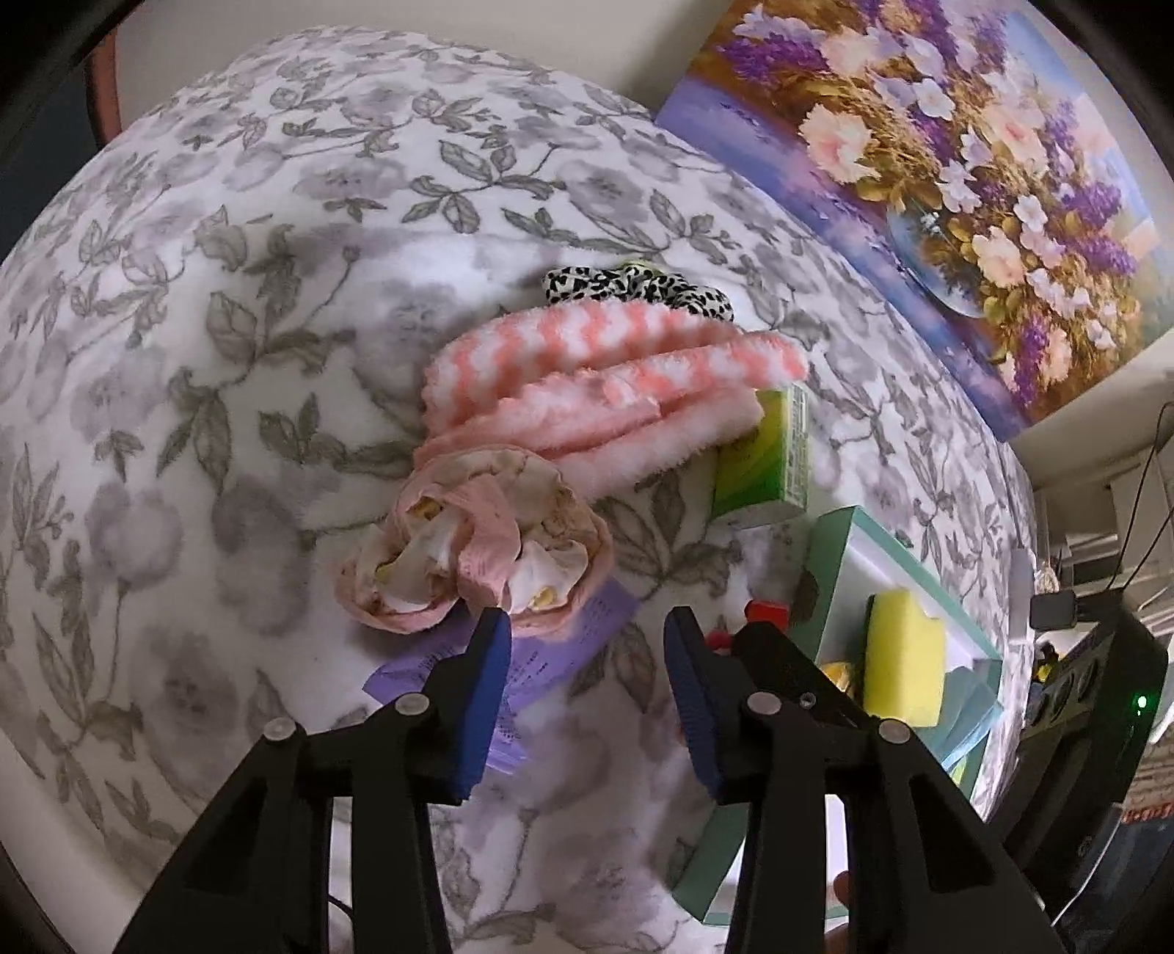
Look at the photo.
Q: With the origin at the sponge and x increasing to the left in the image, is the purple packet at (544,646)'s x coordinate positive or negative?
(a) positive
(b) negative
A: a
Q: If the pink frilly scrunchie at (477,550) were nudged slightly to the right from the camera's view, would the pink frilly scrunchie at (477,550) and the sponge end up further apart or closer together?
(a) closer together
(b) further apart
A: a
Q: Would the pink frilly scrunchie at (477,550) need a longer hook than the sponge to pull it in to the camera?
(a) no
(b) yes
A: a
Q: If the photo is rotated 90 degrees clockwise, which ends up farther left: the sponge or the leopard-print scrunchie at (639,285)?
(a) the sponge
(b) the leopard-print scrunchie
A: a
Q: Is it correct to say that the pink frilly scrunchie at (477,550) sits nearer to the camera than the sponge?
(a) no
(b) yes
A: b
